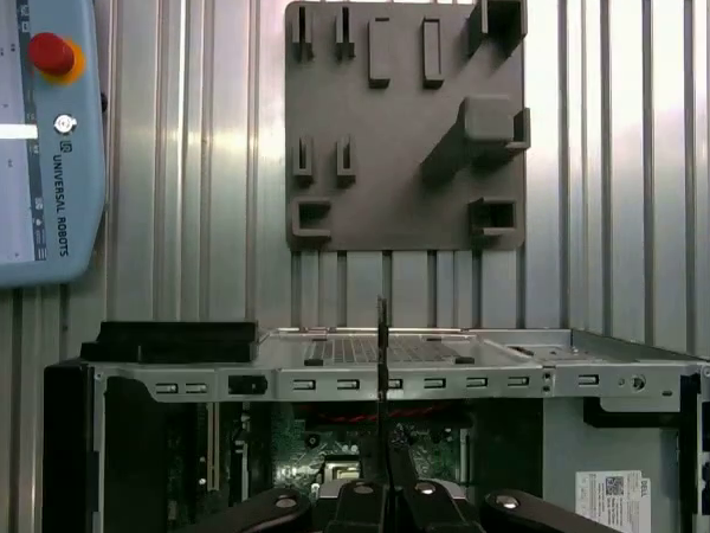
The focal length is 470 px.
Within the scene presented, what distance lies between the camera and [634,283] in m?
0.42

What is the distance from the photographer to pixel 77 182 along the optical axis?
0.36 m

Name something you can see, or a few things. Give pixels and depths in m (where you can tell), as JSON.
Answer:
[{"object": "teach pendant", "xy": [31, 132], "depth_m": 0.367}, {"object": "ram", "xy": [382, 368]}]

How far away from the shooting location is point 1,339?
392mm

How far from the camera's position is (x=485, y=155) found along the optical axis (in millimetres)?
388

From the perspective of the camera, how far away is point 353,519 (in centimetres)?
9.6

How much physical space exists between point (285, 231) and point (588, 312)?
0.28m

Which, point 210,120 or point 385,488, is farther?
point 210,120

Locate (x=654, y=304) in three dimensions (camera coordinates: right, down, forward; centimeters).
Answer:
(27.0, 3.5, 41.9)

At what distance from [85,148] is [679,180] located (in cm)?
50.9

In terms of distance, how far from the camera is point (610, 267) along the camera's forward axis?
16.45 inches

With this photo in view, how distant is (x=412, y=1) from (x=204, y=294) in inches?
12.47

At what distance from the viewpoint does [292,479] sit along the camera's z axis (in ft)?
1.27

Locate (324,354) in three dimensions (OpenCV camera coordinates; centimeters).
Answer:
(-1.8, 5.3, 28.3)

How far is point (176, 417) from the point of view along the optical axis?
1.256 ft

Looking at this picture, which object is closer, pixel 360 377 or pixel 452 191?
pixel 360 377

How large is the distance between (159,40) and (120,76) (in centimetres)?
4.6

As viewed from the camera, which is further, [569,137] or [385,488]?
[569,137]
